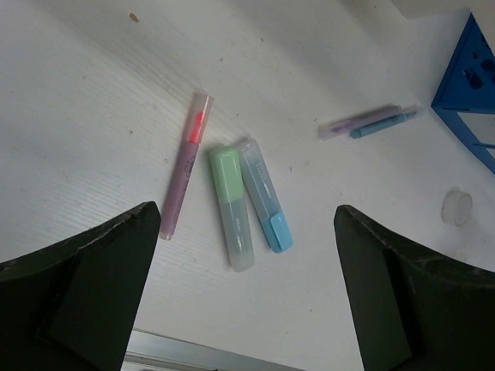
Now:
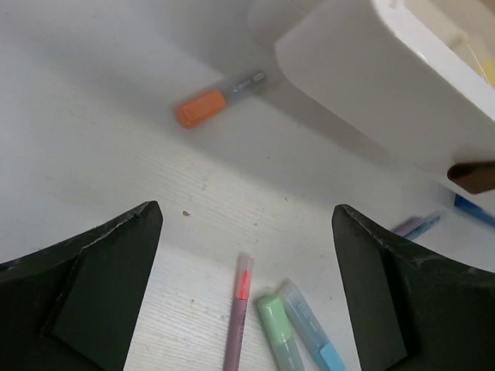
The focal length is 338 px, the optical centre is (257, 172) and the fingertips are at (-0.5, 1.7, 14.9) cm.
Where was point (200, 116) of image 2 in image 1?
out of view
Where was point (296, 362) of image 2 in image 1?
[243, 224]
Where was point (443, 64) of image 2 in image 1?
out of view
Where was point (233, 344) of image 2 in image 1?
[175, 192]
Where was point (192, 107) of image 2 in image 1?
out of view
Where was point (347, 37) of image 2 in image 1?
out of view
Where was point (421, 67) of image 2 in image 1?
out of view
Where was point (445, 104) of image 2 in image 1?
out of view
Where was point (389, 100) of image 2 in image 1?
out of view
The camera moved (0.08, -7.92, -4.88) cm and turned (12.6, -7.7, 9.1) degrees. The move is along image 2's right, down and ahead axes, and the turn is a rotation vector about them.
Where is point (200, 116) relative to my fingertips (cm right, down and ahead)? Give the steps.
Match in image 1: out of view, so can't triangulate
Depth ~ 30.8 cm
Right of the camera = (x - centre x) * depth / focal length = (200 - 257) * 30.8 / 338 = -5.2 cm
Down from the camera = (y - centre y) * depth / focal length = (116 - 172) * 30.8 / 338 = -5.1 cm
Offset = (right, down, depth) - fingertips = (-5.2, -5.1, 30.8) - (-0.5, 1.7, 14.9) = (-4.7, -6.8, 15.9) cm
Is that point where the fingertips would close? no
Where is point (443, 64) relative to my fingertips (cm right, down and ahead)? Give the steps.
Match in image 1: out of view, so can't triangulate
Depth ~ 13.5 cm
Right of the camera = (x - centre x) * depth / focal length = (443 - 257) * 13.5 / 338 = 7.4 cm
Down from the camera = (y - centre y) * depth / focal length = (64 - 172) * 13.5 / 338 = -4.3 cm
Offset = (right, down, depth) - fingertips = (7.4, -4.3, 13.5) - (-0.5, 1.7, 14.9) = (7.9, -6.0, -1.4) cm
Is that point where the fingertips would close? no
